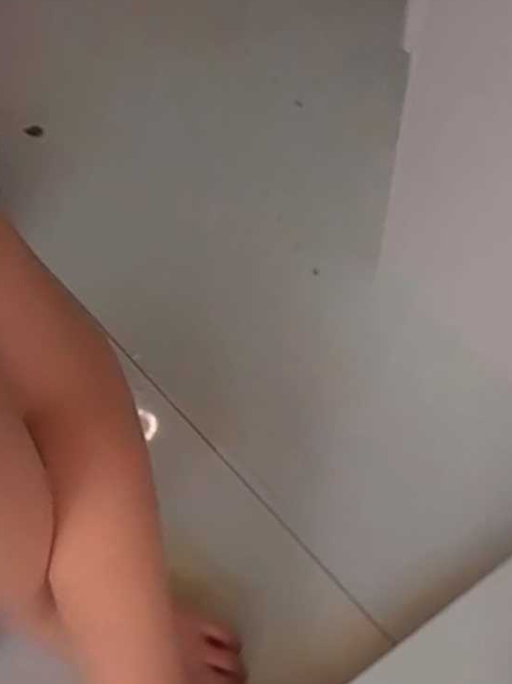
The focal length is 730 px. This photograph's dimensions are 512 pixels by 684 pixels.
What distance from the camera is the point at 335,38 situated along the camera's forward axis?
103.5cm

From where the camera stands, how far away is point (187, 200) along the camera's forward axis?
0.81 metres

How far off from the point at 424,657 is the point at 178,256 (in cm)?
46.9

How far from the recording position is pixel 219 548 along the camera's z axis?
53.0 centimetres

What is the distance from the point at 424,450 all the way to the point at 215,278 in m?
0.28

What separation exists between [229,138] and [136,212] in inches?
4.94

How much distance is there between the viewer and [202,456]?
58.8cm

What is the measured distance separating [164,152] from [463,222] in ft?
1.05

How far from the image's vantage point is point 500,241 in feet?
2.45

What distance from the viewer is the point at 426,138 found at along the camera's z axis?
2.334 ft

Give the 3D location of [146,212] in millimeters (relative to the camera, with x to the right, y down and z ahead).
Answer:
(-111, -122, 799)

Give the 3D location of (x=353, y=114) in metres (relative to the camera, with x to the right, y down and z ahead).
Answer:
(0.114, -0.247, 0.922)

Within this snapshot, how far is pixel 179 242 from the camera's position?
30.29 inches

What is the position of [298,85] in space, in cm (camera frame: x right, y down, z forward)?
(5.3, -29.4, 97.7)

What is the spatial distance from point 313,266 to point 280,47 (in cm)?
42.4

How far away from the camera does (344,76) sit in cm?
96.1

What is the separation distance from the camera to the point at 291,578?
513 millimetres

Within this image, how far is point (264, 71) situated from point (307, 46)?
0.214 feet
